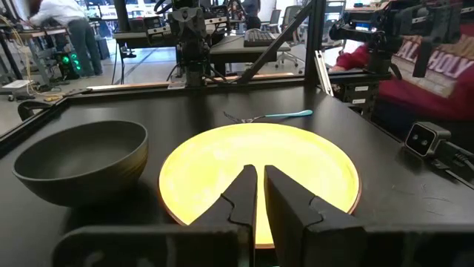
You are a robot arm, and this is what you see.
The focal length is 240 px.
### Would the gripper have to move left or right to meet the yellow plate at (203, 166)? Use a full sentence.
To center on the yellow plate, the arm must translate left.

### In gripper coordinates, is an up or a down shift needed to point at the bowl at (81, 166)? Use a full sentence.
To aim directly at the bowl at (81, 166), the end effector must shift, in its own frame, down.

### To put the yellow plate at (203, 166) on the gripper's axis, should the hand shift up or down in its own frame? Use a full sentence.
In gripper coordinates, the vertical direction toward the yellow plate at (203, 166) is down.

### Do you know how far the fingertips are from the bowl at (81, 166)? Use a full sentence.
From the fingertips, the distance to the bowl comes to 0.348 m.

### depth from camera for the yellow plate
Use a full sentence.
The distance from the camera to the yellow plate is 0.366 m.

